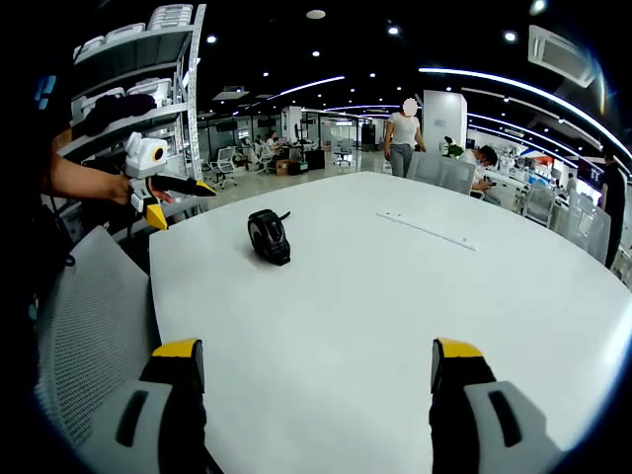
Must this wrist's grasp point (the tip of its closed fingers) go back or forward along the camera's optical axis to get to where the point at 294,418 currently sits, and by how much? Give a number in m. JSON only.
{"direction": "forward", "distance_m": 0.021}

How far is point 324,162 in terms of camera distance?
5.283 m

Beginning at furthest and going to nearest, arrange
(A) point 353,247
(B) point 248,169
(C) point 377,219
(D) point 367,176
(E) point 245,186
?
1. (B) point 248,169
2. (E) point 245,186
3. (D) point 367,176
4. (C) point 377,219
5. (A) point 353,247

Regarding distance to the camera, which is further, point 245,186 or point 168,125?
point 245,186

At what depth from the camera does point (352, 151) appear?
542.8 centimetres

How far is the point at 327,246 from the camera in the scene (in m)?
0.420

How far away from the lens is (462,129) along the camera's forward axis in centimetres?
409.2

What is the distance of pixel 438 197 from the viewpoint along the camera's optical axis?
2.458ft

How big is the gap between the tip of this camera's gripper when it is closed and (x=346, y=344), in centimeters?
11.7

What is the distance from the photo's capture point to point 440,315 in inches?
9.78

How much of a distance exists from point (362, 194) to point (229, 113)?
20.514 ft

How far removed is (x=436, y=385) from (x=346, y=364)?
14.6cm

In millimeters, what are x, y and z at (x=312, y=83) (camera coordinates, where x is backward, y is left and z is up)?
(-4271, 187, 4193)

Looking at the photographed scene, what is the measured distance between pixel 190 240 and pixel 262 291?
0.298 meters

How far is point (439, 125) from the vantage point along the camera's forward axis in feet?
14.436

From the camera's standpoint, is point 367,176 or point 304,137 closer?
point 367,176

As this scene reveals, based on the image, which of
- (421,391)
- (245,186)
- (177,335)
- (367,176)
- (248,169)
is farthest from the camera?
(248,169)

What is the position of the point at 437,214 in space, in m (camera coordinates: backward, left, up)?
(-0.573, -0.368, 0.092)

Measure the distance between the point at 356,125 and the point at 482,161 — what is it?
4.576 m

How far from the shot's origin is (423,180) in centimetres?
114.1

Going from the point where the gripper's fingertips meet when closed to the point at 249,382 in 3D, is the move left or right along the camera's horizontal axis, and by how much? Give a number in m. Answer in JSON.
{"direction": "left", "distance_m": 0.079}

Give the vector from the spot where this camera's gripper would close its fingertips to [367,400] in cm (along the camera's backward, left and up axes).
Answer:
(-3.5, -4.3, -9.2)

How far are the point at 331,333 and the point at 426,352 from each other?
0.120 metres

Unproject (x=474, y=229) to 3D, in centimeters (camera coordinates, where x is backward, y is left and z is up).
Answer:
(-48.6, -44.9, 4.3)

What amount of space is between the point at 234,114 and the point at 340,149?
11.073 feet

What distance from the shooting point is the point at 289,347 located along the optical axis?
223mm

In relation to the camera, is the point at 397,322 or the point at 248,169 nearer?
the point at 397,322
